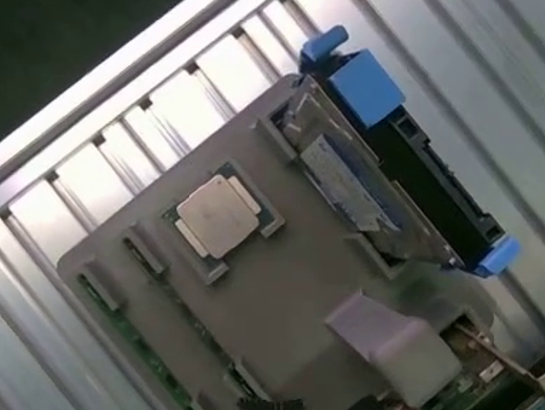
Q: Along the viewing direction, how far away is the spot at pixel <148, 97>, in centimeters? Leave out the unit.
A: 37.9
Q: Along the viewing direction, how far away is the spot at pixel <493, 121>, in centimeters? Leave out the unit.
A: 39.4
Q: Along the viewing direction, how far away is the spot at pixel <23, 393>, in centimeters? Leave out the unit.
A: 36.2
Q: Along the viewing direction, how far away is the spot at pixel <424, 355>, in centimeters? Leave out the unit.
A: 23.7
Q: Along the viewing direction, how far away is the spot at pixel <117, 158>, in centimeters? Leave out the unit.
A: 37.5
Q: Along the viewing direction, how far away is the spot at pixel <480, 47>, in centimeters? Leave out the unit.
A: 39.6
